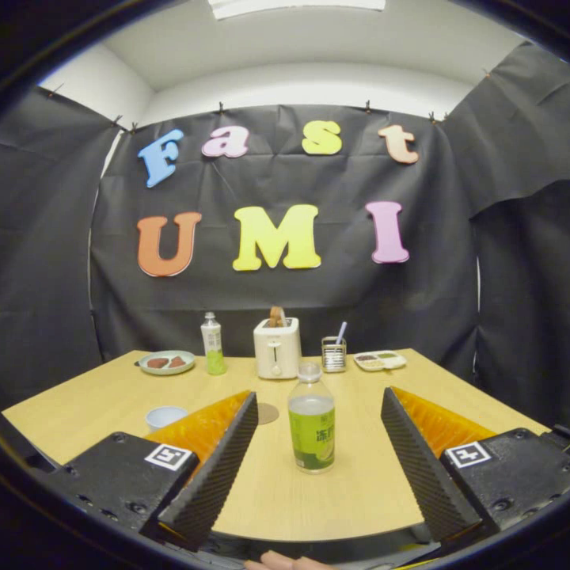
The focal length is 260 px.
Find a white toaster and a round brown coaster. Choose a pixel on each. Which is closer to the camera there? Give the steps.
White toaster: at (277, 346), depth ~ 66.0 cm
Round brown coaster: at (267, 412), depth ~ 47.8 cm
Compare the depths: 47.8 < 66.0
Closer: round brown coaster
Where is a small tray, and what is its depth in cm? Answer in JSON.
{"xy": [380, 359], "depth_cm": 74.9}
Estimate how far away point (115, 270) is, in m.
0.849
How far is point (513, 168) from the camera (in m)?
0.638
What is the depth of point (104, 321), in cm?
82.3
